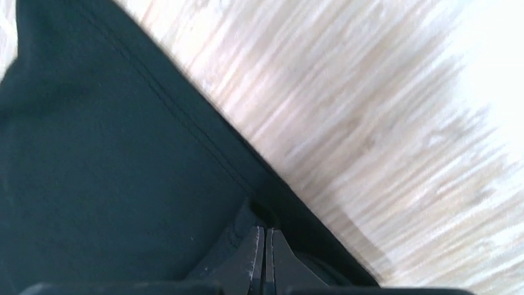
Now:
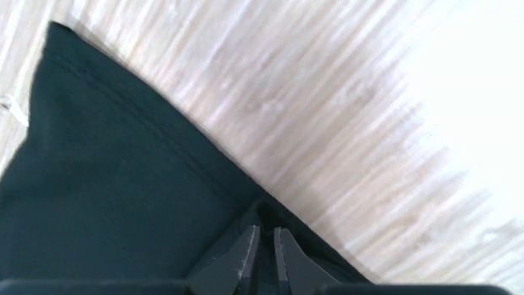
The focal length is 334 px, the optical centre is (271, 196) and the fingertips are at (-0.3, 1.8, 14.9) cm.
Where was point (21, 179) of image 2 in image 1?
[13, 98]
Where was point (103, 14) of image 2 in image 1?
out of view
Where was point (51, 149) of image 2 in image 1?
[33, 67]
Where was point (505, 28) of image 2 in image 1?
out of view
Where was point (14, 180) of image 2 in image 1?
[7, 98]
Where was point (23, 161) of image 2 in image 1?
[12, 79]
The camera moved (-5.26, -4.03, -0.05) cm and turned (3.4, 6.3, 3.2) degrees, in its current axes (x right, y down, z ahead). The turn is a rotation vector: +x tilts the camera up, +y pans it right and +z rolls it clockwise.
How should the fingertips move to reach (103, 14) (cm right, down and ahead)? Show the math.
Match in image 1: out of view, so can't triangulate
Depth ≈ 17.8 cm
Right of the camera ≈ -9.1 cm
Down from the camera ≈ -9.8 cm
From the fingertips = (right, down, depth) − fingertips = (-9.1, -9.8, 17.8) − (-0.3, 1.8, 14.9) = (-8.8, -11.6, 2.9) cm
Would closing now pinch that exact spot? no
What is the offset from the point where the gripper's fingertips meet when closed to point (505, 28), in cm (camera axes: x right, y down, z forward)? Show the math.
Match in image 1: out of view, so can't triangulate
Depth ≈ 13.3 cm
Right of the camera ≈ 9.5 cm
Down from the camera ≈ -6.8 cm
From the fingertips = (right, down, depth) − fingertips = (9.5, -6.8, 13.3) − (-0.3, 1.8, 14.9) = (9.8, -8.6, -1.6) cm
Would closing now pinch that exact spot? no
